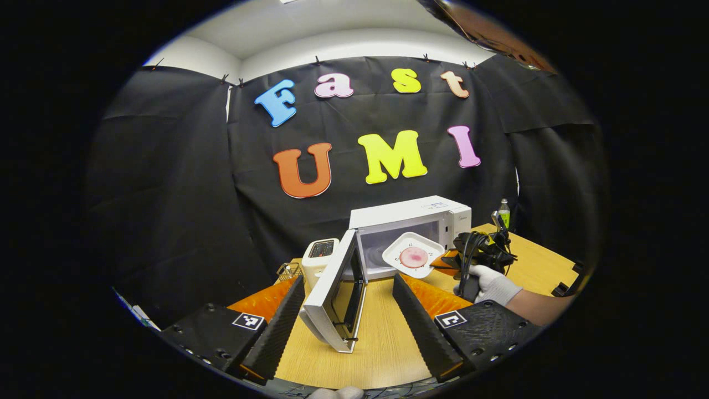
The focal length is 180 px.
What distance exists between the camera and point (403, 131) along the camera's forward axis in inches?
32.93

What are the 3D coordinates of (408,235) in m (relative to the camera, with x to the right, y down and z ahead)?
(0.163, 0.110, 0.492)

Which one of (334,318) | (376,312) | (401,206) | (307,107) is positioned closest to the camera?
(334,318)

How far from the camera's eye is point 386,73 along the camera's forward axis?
771 mm

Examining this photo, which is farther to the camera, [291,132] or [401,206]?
[291,132]

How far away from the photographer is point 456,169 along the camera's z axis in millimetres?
846

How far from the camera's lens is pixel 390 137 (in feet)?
2.754

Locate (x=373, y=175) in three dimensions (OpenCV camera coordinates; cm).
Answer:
(9.9, -14.8, 85.6)

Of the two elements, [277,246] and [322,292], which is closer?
[322,292]

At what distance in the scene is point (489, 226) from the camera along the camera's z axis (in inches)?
28.70

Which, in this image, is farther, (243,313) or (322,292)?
(322,292)

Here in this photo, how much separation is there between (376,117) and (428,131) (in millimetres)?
296

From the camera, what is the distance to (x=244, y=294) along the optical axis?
67.7 cm

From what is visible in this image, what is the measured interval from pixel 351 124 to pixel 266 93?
1.884 feet

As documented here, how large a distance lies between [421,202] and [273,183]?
696 mm

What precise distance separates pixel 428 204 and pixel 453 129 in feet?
2.028

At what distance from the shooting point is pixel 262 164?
0.813 metres

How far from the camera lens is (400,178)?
2.842 feet

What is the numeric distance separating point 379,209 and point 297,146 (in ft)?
1.763

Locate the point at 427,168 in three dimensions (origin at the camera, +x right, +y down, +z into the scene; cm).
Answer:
(39.4, -20.3, 86.3)

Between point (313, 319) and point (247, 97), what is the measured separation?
4.000ft

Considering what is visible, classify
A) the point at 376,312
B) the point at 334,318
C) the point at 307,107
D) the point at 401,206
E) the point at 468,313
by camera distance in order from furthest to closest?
the point at 307,107, the point at 401,206, the point at 376,312, the point at 334,318, the point at 468,313

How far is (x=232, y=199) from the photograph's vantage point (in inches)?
29.87
